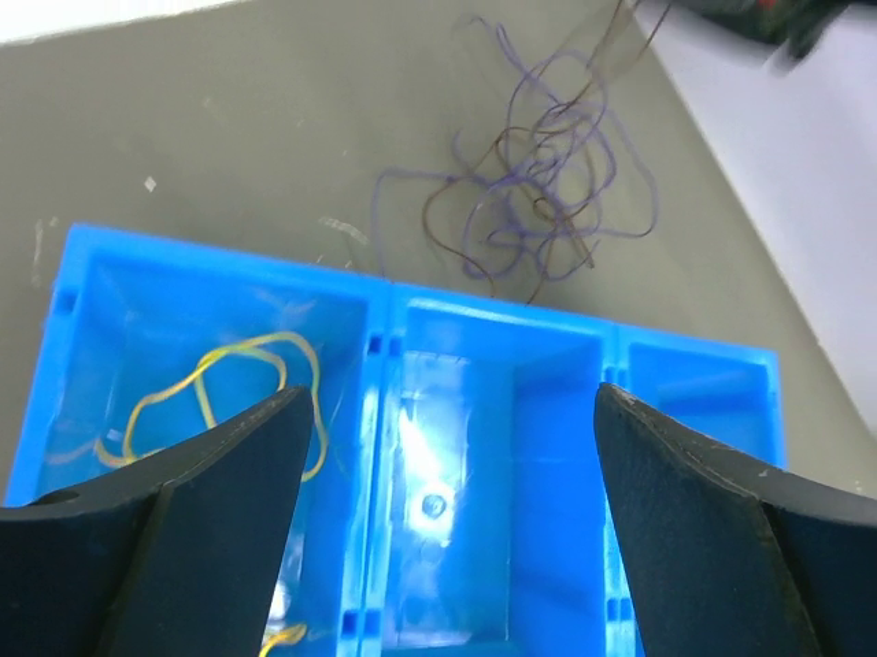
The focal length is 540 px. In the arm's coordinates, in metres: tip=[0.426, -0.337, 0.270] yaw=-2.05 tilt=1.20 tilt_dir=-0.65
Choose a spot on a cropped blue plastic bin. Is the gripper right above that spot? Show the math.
Cropped blue plastic bin: pixel (141, 304)
Spot straight below the gripper: (336, 444)
Gap right in the picture ≈ -0.111 m
Gap up in the picture ≈ 0.080 m
Picture right, in the arm's axes = (cos(yaw), sin(yaw)) = (cos(-2.05), sin(-2.05)) = (-0.461, -0.887)
Picture up, in the arm's axes = (-sin(yaw), cos(yaw)) = (0.887, -0.461)
Move = gap right × picture right + gap up × picture up = -0.111 × (-0.461, -0.887) + 0.080 × (0.887, -0.461) = (0.122, 0.062) m
Goal = tip + move = (0.426, -0.337) + (0.122, 0.062) = (0.548, -0.275) m
Distance to move = √(0.122² + 0.062²) = 0.137 m
Lined up (within 0.02 m)? 0.137 ≥ 0.02, so no
